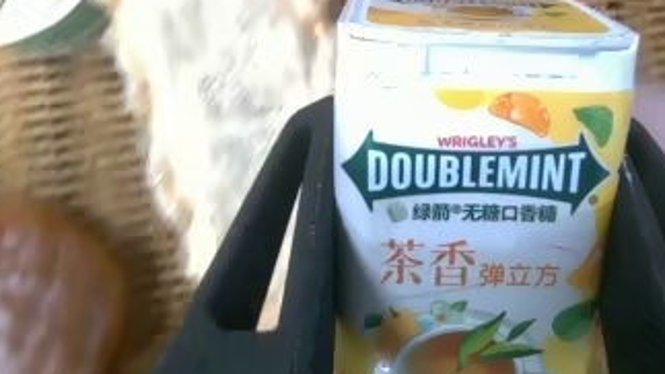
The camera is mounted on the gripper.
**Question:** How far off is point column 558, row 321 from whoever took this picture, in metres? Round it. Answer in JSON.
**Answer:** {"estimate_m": 0.11}

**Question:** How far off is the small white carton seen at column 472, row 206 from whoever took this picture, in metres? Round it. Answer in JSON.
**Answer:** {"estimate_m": 0.10}

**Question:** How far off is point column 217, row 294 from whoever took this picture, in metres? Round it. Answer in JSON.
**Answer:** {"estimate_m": 0.10}

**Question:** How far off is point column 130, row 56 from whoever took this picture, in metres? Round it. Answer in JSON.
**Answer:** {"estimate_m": 0.18}

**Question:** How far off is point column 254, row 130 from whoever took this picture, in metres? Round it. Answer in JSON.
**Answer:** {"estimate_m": 0.19}

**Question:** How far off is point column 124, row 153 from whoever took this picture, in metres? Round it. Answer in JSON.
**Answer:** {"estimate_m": 0.24}

